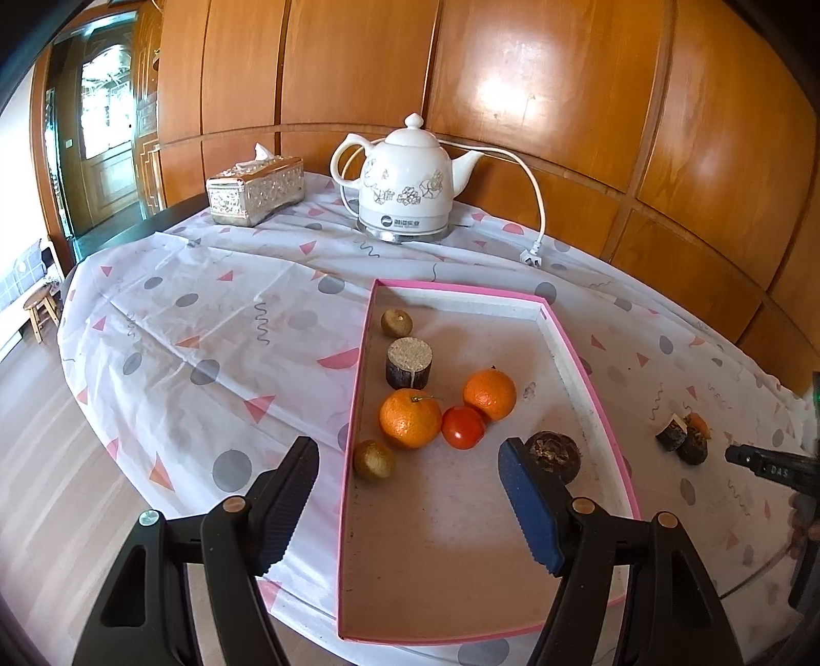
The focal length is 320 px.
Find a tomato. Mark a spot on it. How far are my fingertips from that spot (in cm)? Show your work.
Where the fingertips would meet: pixel (407, 439), depth ~ 13.1 cm
Tomato: pixel (462, 424), depth ~ 20.1 cm
Forward = object depth - fingertip depth = 20.1 - 13.1 = 7.0 cm
Right of the fingertips ~ 3.6 cm
Down from the fingertips ~ 0.9 cm
Distance = sqrt(forward**2 + right**2 + down**2) = sqrt(7.0**2 + 3.6**2 + 0.9**2) = 7.9 cm
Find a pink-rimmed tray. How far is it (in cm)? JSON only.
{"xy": [436, 563], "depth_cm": 15.4}
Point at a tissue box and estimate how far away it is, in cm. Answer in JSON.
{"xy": [246, 192], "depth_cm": 42.8}
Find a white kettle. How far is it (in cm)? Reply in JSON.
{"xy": [408, 183], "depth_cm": 39.2}
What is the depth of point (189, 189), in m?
0.82
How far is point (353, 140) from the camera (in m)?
0.39
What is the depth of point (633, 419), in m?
0.25
